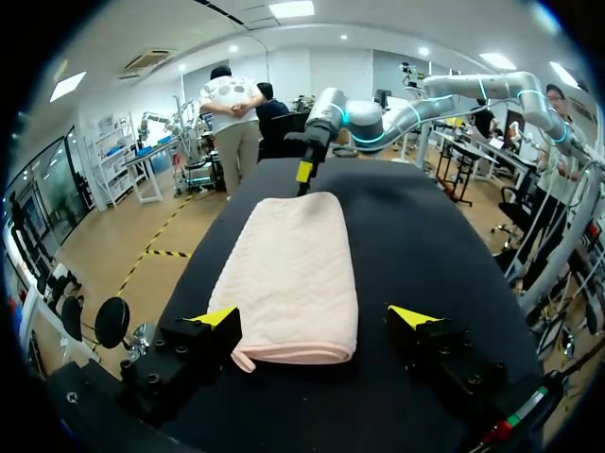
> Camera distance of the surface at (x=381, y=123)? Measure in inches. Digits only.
18.6
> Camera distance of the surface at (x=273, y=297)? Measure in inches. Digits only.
10.9
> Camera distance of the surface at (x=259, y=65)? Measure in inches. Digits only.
112.7
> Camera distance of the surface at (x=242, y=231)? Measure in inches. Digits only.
15.7
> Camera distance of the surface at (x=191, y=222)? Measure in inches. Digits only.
68.7
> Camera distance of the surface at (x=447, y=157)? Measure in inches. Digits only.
82.9
